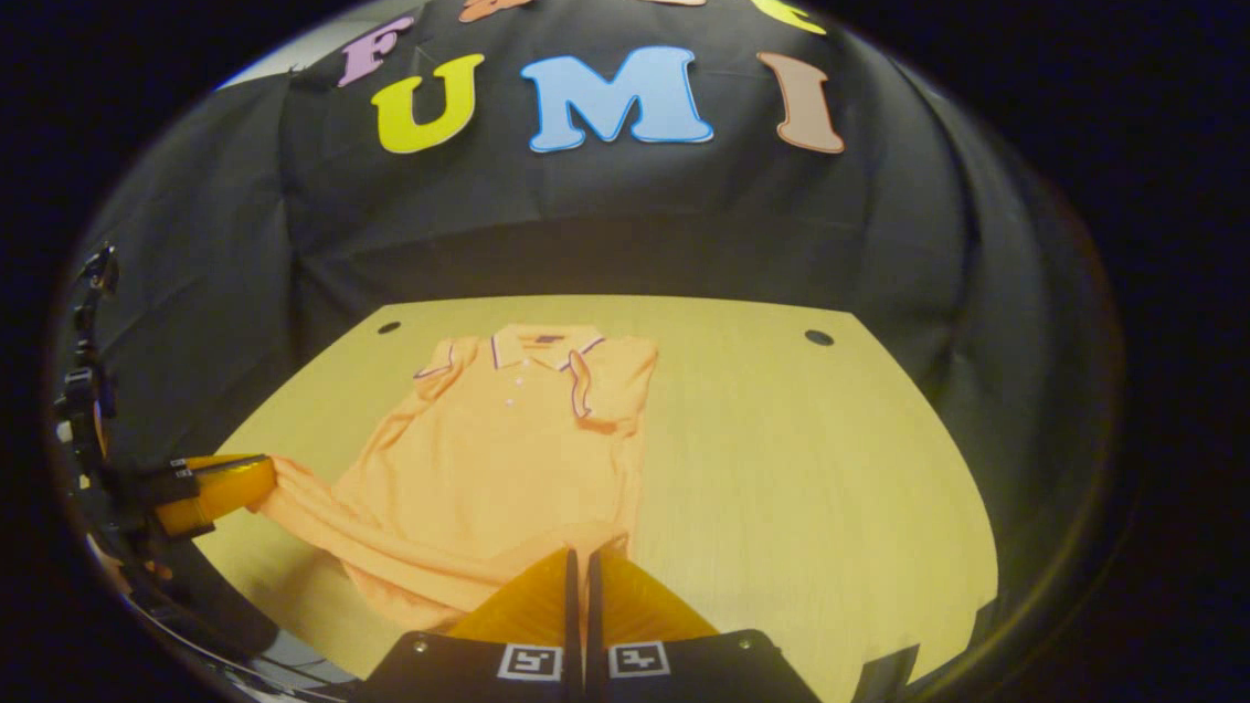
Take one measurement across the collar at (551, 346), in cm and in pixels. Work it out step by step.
True span ≈ 15.6 cm
Edges: (491, 346), (591, 347)
Span in pixels = √((591 - 491)² + (347 - 346)²) = 100 px
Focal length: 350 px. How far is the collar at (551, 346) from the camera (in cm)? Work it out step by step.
Depth = focal length × true span / span in pixels = 350 × 15.6 / 100 = 54.6 cm
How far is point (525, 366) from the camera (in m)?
0.487
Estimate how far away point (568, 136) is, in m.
0.494
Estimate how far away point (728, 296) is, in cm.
64.0
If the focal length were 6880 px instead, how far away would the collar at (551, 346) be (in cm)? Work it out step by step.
Depth = focal length × true span / span in pixels = 6880 × 15.6 / 100 = 1073.3 cm
